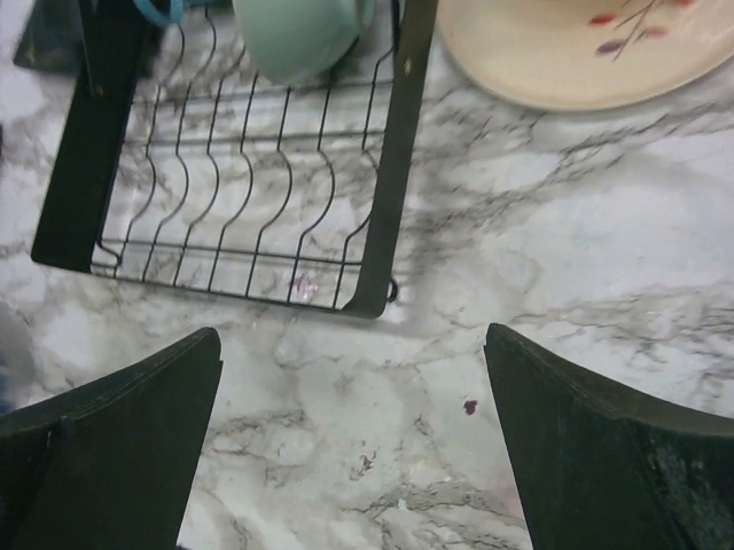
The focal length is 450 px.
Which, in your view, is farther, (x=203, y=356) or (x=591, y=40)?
(x=591, y=40)

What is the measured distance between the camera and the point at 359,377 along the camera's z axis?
30.7 centimetres

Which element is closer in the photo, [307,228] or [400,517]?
[400,517]

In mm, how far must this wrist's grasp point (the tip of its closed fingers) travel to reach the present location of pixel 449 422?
158

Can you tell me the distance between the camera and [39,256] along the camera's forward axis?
352 millimetres

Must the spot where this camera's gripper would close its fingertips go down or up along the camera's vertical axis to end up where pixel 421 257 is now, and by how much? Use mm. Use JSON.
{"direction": "up", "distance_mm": 33}

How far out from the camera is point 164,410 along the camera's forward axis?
4.24 inches

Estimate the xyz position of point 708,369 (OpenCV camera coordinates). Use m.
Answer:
(0.177, 0.048, 0.233)

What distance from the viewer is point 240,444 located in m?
0.34

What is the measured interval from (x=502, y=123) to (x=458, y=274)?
105mm

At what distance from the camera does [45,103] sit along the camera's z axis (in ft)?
1.67

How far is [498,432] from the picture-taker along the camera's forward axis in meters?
0.27

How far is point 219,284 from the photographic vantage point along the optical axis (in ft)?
1.20

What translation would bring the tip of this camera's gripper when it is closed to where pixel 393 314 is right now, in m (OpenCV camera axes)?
(0.022, 0.005, 0.156)

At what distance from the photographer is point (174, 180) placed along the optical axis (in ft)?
1.33

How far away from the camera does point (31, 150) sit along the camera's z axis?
505 millimetres

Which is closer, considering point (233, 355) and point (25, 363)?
point (233, 355)

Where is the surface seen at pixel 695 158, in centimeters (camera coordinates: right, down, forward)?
(18.3, -6.7, 25.0)

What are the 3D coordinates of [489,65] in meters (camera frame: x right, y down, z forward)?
(0.080, -0.142, 0.299)

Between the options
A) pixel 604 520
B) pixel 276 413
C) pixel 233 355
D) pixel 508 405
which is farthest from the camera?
pixel 233 355

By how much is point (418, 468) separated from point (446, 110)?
240 mm

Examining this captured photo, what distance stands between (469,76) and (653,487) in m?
0.29

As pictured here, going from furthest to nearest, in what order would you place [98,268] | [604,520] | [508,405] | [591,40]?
[98,268]
[591,40]
[508,405]
[604,520]

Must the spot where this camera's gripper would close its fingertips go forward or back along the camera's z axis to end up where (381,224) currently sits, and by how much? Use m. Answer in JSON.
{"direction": "forward", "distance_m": 0.108}

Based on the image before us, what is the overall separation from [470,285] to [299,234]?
0.14m

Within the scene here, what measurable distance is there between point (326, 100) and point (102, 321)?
0.939ft

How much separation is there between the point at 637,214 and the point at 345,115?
21.3 cm
